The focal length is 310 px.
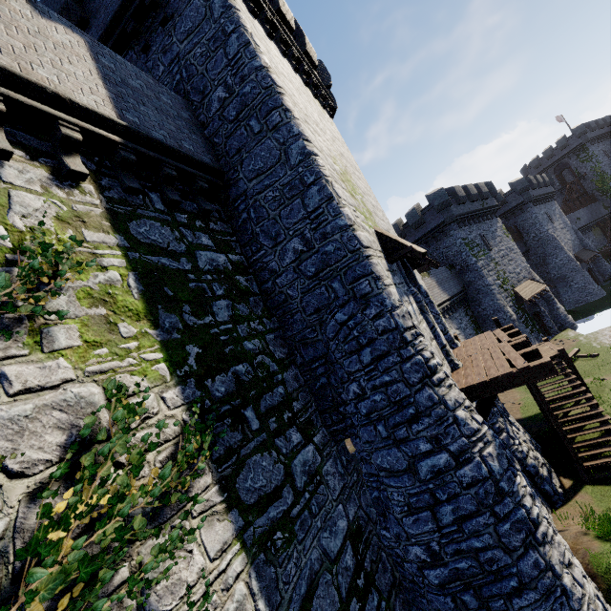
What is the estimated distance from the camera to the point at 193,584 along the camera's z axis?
3.81 m

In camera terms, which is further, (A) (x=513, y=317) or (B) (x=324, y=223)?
(A) (x=513, y=317)

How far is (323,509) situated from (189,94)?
37.8ft

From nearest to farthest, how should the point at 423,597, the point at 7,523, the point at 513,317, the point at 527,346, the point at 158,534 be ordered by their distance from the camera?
the point at 7,523 < the point at 158,534 < the point at 423,597 < the point at 527,346 < the point at 513,317

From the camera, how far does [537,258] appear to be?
4056cm

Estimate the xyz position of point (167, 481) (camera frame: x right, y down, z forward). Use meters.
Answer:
(-1.76, 2.25, 3.91)

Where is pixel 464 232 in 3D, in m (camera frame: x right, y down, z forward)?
(14.99, -6.89, 28.81)

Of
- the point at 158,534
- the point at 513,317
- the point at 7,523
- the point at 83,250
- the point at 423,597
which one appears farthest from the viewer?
the point at 513,317

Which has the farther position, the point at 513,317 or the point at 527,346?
the point at 513,317

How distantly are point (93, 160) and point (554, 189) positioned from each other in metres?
58.1

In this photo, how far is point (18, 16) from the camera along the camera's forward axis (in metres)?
5.19

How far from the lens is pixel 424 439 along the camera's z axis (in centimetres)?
622

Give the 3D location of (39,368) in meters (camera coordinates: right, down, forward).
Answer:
(-3.11, 0.74, 3.58)

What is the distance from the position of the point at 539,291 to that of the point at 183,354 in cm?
3485

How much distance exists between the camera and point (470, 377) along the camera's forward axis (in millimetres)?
7844

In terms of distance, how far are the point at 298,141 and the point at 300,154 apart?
342 millimetres

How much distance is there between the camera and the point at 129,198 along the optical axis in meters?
6.00

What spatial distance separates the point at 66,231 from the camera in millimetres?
4633

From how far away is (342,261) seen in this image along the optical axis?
7367mm

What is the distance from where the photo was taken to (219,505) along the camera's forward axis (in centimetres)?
456

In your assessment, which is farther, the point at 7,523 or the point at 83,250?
the point at 83,250

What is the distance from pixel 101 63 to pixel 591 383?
24849 millimetres

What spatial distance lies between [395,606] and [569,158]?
75.1m
